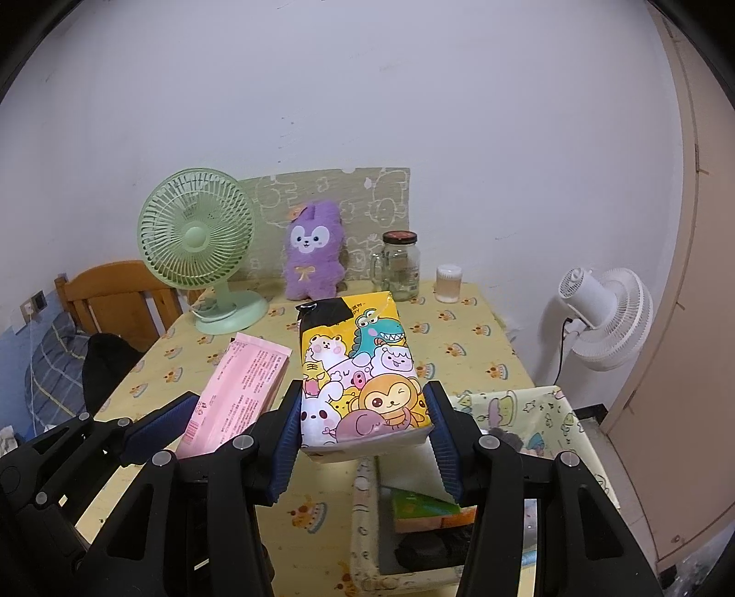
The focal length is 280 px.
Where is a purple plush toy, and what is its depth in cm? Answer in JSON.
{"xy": [312, 270], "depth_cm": 59.0}
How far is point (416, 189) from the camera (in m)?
0.604
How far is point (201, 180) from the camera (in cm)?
36.0
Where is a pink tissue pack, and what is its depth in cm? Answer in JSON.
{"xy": [243, 384], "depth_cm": 13.5}
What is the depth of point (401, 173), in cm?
58.7
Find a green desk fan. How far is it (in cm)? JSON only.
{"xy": [195, 222], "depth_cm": 37.5}
